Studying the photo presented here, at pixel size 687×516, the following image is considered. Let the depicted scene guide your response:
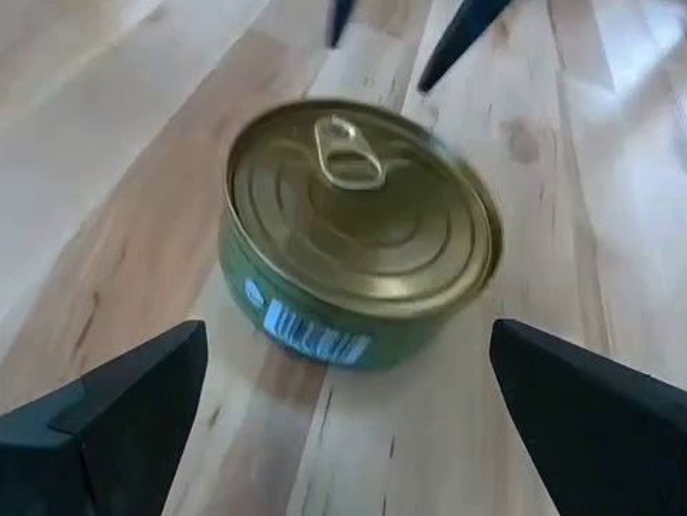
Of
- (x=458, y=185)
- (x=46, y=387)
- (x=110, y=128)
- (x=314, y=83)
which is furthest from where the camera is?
(x=314, y=83)

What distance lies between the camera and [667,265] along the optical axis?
0.21m

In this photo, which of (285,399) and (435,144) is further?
(435,144)

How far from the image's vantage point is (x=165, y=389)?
81mm

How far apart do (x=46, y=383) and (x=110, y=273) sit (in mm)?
36

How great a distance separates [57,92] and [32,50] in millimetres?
28

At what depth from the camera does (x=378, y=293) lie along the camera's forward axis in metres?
0.11

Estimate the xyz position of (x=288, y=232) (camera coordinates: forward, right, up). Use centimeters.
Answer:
(11.5, -1.4, 0.6)

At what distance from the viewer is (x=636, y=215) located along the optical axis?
22.9 cm

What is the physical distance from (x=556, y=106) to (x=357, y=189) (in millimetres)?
196

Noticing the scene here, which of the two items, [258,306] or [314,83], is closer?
[258,306]

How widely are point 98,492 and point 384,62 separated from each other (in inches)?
9.42

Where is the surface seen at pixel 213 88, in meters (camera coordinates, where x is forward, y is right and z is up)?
(0.198, -0.056, 0.073)

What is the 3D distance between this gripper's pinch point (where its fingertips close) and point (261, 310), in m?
0.03

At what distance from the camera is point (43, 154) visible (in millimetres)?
151

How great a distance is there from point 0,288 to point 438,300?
0.12 meters

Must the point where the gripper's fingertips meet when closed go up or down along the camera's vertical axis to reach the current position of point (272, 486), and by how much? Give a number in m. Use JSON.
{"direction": "down", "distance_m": 0.036}

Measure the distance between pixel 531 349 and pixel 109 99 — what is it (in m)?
0.17

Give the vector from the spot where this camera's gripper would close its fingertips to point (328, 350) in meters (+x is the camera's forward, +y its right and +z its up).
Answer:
(0.014, -0.007, -0.004)

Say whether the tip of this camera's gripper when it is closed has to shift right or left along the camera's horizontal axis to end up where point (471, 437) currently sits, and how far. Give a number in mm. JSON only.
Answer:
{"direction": "right", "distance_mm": 34}

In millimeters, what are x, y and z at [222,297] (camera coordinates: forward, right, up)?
(140, -37, -12)

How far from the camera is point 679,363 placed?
0.587 ft

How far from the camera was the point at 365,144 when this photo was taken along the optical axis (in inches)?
5.48

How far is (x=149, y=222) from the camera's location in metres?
0.15

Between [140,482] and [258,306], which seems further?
[258,306]

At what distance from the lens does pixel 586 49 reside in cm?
33.6

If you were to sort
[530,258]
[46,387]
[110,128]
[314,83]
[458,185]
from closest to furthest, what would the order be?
1. [46,387]
2. [458,185]
3. [110,128]
4. [530,258]
5. [314,83]
